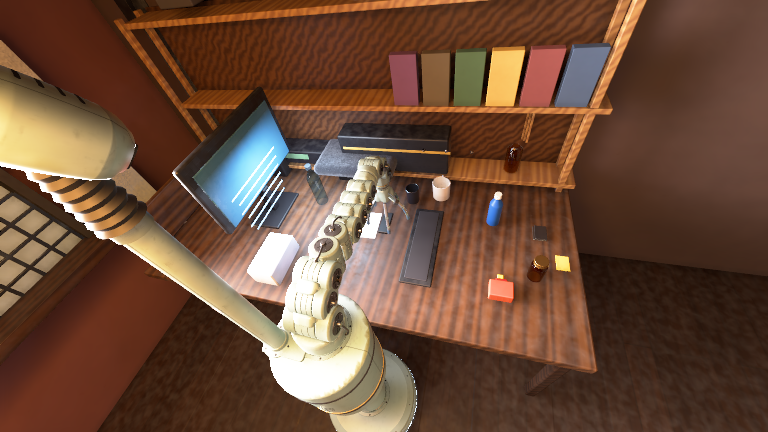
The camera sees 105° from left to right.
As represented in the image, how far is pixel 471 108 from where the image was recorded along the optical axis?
4.089ft

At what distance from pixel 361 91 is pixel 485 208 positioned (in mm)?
841

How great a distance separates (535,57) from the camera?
1053 mm

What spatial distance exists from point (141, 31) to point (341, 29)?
115.6cm

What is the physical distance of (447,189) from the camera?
4.847ft

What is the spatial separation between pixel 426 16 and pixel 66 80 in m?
1.760

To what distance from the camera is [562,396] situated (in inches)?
61.24

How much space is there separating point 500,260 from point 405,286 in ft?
1.389

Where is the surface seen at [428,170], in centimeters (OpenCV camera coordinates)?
(23.6, -24.1, 157.9)

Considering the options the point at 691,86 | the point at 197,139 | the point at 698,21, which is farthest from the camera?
the point at 197,139

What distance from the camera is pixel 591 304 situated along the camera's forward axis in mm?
1828

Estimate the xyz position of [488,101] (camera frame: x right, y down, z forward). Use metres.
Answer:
(0.428, -0.468, 1.218)

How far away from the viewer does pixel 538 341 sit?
3.464 ft

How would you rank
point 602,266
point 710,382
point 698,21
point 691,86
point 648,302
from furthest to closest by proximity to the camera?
point 602,266 > point 648,302 > point 710,382 > point 691,86 > point 698,21

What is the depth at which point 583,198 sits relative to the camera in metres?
1.691

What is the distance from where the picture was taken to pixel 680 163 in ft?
4.573

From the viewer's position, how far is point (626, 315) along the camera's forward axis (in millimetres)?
1760

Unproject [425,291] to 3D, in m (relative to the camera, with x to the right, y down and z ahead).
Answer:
(0.172, 0.314, 1.236)

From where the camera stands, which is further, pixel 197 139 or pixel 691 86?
pixel 197 139

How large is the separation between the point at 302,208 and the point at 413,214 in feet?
2.029

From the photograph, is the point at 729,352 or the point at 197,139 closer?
the point at 729,352

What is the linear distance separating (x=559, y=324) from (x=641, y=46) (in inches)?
41.91
